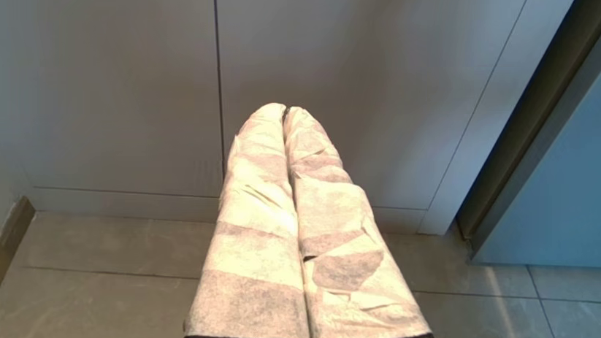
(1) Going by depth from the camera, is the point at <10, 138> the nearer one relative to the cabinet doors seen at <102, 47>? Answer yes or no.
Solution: no
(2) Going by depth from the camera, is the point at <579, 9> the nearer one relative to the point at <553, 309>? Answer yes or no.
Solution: yes
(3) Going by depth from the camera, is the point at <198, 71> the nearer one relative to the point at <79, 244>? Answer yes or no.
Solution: yes
